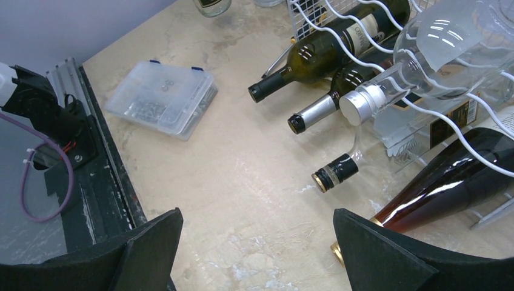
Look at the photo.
<question>For an arm entering from the left edge of the camera's view, which of the dark bottle located at column 456, row 183 or the wine bottle located at column 316, row 56 is first in line?</question>
<answer>the wine bottle</answer>
<question>Which edge of the image, right or left, is the dark bottle located at column 456, row 183 closer to than the gripper is?</question>
<answer>right</answer>
<question>If a printer prints this photo starting from its top edge, which of the dark bottle located at column 456, row 183 or the wine bottle located at column 316, row 56 gets printed first?</question>
<answer>the wine bottle</answer>
<question>Which gripper side, right or left, should face the wine bottle located at column 316, row 56 for a sideways push, as the camera sees it?</question>
<answer>right</answer>
